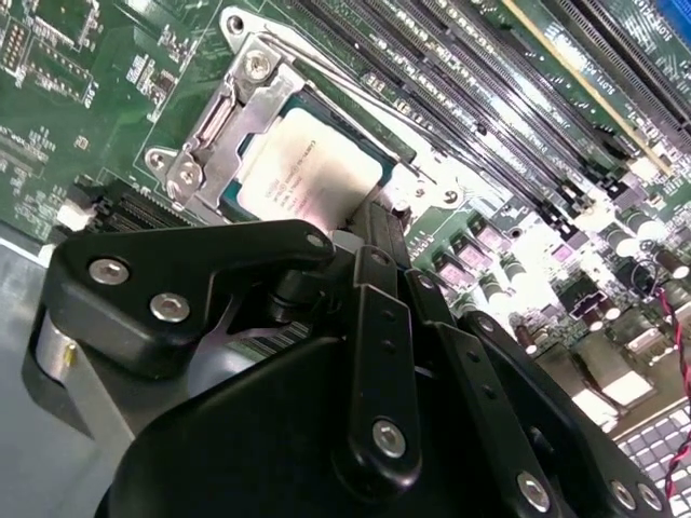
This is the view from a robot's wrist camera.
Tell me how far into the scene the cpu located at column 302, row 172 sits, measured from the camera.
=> 15.2cm.
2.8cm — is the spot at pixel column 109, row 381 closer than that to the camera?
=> No.
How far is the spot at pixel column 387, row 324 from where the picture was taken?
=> 9.2cm.
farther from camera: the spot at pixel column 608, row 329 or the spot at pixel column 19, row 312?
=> The spot at pixel column 608, row 329.
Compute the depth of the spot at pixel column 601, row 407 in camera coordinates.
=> 17.8cm.
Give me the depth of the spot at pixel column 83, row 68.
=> 14.3cm.
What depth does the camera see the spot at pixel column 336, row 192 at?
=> 15.5cm.
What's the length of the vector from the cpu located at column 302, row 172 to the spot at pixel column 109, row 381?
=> 9.9cm.
